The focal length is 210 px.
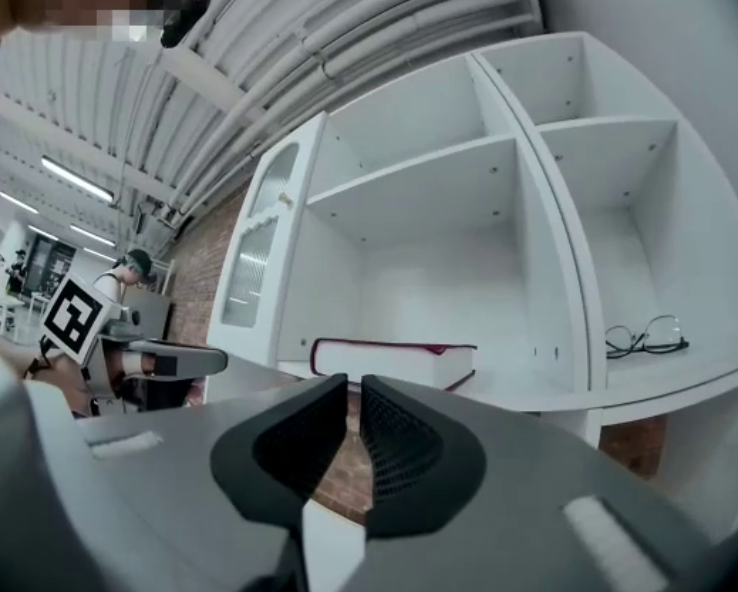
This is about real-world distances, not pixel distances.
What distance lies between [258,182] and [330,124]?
277 mm

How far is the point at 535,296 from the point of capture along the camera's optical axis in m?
0.294

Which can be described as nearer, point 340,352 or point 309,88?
point 340,352

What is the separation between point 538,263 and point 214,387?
0.720m

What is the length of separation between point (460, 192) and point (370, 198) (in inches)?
6.38

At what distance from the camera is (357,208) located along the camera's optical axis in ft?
1.337

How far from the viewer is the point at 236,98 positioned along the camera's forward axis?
0.972 meters

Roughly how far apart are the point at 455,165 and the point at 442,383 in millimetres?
295

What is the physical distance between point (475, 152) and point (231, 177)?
195.6 cm

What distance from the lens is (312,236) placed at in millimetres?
420

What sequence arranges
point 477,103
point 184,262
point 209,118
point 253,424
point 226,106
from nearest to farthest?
point 253,424 → point 477,103 → point 226,106 → point 209,118 → point 184,262

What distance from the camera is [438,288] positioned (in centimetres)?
46.8

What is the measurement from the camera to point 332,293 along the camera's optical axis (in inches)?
18.36

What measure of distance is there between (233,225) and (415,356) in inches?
66.09

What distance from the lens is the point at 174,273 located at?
2216 mm

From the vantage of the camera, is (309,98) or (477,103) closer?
(477,103)

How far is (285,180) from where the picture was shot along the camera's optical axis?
46.0 cm

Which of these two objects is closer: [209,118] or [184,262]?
[209,118]

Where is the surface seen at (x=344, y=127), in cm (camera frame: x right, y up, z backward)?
(-6.4, 47.4, -49.9)

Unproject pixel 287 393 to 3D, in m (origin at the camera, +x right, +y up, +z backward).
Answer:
(-0.035, -0.044, -0.088)

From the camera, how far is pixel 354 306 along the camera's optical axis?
541mm

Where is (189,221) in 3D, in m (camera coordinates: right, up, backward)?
(-2.692, 1.074, -2.509)

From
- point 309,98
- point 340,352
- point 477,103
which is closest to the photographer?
point 340,352
